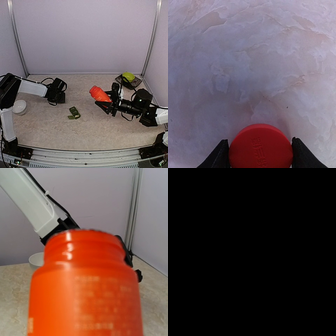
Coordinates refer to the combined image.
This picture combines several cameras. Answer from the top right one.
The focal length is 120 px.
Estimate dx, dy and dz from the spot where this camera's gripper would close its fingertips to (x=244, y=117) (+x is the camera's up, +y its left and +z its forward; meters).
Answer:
(0.021, 0.014, 0.014)

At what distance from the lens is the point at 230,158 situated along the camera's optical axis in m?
0.080

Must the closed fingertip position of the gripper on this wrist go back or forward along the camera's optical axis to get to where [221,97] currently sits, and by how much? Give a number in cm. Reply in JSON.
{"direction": "forward", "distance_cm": 1.8}

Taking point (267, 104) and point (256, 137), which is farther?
point (267, 104)

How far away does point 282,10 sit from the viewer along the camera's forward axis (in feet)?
0.418

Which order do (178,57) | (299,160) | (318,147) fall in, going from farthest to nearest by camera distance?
(178,57) → (318,147) → (299,160)

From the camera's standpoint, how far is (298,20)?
0.124 meters

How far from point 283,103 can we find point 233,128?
0.051m

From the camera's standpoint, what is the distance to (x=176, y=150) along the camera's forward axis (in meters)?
0.104

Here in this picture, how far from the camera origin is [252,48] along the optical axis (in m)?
0.119

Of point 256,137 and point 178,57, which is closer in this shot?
point 256,137

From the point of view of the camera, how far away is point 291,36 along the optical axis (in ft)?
0.394

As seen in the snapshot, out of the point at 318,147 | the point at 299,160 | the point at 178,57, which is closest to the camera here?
the point at 299,160

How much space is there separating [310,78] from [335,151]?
85mm

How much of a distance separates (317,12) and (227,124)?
16.8 centimetres

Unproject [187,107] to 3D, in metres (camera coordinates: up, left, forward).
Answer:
(-0.024, 0.066, 0.112)

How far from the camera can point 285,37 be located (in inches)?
4.73

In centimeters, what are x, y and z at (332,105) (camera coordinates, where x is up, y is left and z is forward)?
(-2.1, -8.1, 10.5)

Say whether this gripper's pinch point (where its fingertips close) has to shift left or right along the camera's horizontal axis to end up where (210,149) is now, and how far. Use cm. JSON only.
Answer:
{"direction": "left", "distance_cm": 4.7}

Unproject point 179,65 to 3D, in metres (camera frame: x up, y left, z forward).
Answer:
(0.021, 0.081, 0.121)

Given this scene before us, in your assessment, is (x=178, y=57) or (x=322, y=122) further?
(x=178, y=57)

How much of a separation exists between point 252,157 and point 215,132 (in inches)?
1.76

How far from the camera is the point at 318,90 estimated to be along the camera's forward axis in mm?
108

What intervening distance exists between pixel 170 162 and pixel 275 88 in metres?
0.146

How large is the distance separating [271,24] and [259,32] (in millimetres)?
18

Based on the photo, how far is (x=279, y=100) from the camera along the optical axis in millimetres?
109

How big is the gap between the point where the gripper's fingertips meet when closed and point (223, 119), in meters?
0.040
